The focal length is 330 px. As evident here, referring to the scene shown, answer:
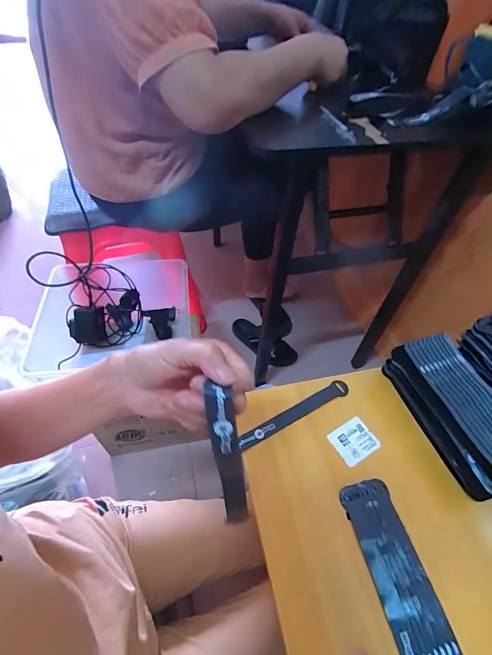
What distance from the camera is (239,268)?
1.61m

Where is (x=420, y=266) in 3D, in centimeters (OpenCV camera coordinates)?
(42.5, -14.7, 79.8)

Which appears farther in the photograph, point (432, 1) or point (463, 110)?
point (432, 1)

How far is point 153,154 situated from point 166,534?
67.5cm

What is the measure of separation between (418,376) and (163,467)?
713 millimetres

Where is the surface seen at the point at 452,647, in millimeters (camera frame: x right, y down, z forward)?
(203, 316, 323)

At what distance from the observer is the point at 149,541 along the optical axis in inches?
17.45

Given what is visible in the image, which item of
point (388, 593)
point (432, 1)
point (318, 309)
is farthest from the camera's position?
point (318, 309)

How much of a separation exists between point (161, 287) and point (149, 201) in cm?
20.1

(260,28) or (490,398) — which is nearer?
(490,398)

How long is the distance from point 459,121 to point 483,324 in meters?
0.34

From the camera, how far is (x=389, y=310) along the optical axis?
0.92m

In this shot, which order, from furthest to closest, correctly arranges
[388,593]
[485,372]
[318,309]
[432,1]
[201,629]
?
1. [318,309]
2. [432,1]
3. [485,372]
4. [201,629]
5. [388,593]

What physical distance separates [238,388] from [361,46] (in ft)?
2.96

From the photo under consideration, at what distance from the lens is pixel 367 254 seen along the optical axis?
754 millimetres

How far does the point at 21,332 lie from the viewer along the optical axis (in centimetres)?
82.4

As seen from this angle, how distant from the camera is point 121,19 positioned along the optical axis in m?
0.41

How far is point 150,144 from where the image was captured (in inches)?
25.26

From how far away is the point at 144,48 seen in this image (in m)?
0.45

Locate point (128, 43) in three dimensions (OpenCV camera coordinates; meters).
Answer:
(-0.157, -0.378, 0.437)

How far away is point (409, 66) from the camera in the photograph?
2.313 feet

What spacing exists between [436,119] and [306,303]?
787 mm

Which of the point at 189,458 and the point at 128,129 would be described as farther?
the point at 189,458
